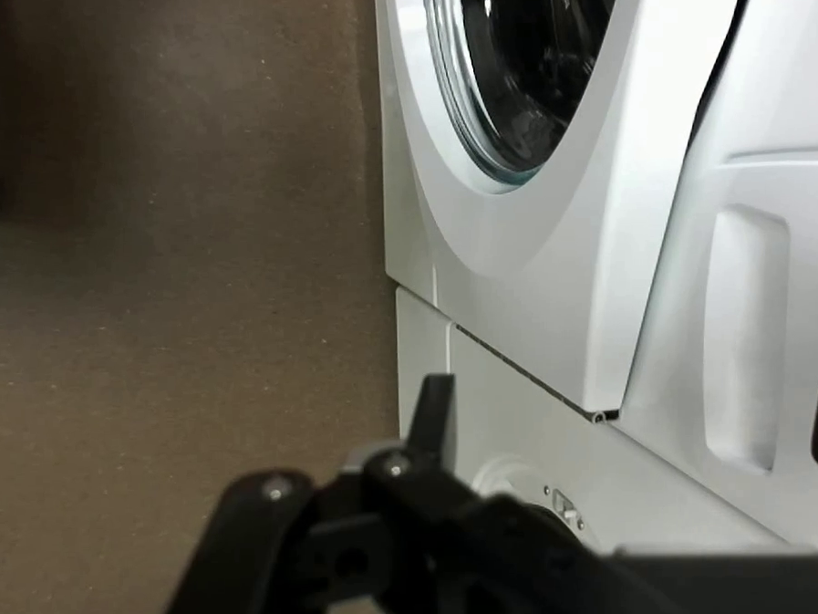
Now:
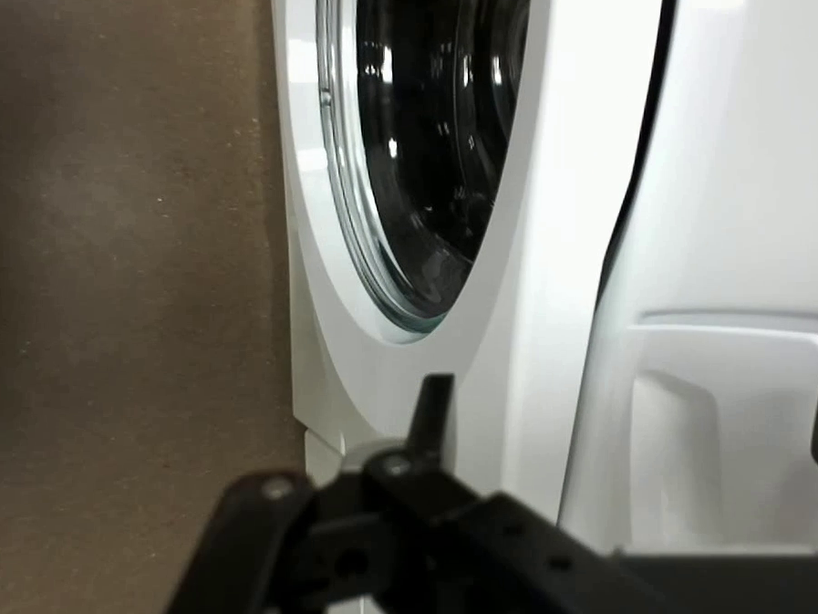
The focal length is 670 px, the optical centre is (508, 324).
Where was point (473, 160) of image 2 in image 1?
[567, 19]
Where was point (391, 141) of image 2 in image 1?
[487, 0]
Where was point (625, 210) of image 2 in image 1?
[720, 62]
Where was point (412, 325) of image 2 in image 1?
[506, 178]
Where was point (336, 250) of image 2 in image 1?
[434, 106]
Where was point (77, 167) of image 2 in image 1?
[187, 27]
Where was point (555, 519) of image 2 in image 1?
[635, 342]
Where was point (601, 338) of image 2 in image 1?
[689, 181]
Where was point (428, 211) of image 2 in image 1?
[520, 71]
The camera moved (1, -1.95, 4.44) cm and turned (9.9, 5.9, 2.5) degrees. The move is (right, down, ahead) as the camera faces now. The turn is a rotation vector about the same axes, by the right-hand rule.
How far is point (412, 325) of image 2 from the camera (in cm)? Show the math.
Match in image 1: (506, 178)
Lens distortion: small
Corrected for the turn = (506, 178) rotated by (-9.9, -5.9, -2.5) degrees = (434, 297)
Disparity in y = 297 - 325 = -28 px
Pixels from centre = 297 - 324 = -27 px
Depth = (focal length * move down - pixels from centre * move ahead) / disparity = (670 * (-1.95) - (-27) * 4.44) / (-28) = (-1306.5 - (-119.88)) / (-28) = -1186.62 / (-28) = 42.4 cm
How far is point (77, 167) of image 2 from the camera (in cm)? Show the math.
Match in image 1: (187, 27)
Lens distortion: small
Corrected for the turn = (187, 27) rotated by (-9.9, -5.9, -2.5) degrees = (109, 160)
Disparity in x = 109 - 77 = 32 px
Pixels from centre = 109 - 508 = -399 px
Depth = (focal length * move right - pixels from centre * move ahead) / disparity = (670 * 1 - (-399) * 4.44) / 32 = (670 - (-1771.56)) / 32 = 2441.56 / 32 = 76.3 cm
